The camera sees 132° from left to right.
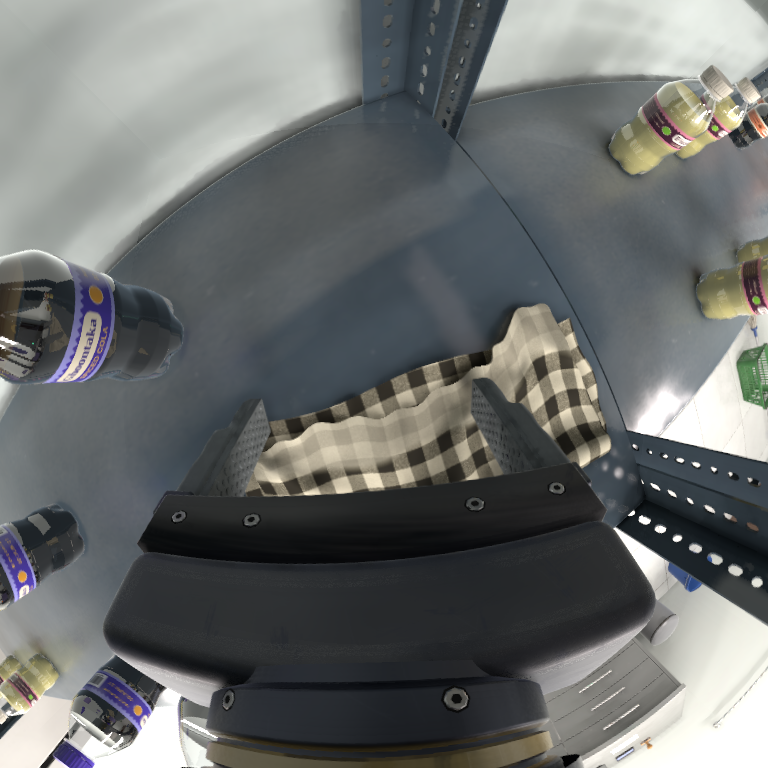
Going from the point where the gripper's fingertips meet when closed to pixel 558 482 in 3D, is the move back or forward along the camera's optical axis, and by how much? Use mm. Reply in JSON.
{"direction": "back", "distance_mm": 93}

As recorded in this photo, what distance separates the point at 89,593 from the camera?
0.189 meters

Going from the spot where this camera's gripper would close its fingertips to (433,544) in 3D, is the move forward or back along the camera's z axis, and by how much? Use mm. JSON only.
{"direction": "back", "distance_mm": 104}

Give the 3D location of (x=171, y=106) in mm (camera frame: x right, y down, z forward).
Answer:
(-126, -164, 118)

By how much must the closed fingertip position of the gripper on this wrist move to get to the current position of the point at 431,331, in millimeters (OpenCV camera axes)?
(36, -42, 28)

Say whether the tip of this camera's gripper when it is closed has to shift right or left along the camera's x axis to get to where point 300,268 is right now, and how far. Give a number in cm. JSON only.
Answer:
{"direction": "left", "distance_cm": 4.2}

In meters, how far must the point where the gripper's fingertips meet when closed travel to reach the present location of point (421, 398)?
0.041

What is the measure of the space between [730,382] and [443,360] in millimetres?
2790

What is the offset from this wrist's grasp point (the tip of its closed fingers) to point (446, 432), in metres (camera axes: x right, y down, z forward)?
(0.044, 0.017, 0.025)

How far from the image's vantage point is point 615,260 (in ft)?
0.800

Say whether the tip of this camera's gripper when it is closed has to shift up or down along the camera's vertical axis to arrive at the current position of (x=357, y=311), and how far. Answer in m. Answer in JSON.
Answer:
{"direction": "up", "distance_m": 0.053}

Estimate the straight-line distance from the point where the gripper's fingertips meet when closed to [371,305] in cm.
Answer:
6.3

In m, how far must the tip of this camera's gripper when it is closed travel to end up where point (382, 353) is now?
0.041

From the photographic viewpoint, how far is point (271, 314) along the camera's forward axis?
0.188 m

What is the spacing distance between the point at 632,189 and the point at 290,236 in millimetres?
349

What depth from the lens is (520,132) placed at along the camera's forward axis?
9.35 inches

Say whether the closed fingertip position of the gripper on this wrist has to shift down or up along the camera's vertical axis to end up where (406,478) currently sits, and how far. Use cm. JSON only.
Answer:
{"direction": "down", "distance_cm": 4.5}

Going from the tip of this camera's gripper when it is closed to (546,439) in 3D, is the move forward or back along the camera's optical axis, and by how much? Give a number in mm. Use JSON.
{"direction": "back", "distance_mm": 57}

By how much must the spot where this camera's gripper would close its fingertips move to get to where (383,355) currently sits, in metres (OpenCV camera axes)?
(0.008, -0.027, 0.028)

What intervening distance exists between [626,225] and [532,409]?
0.775 ft
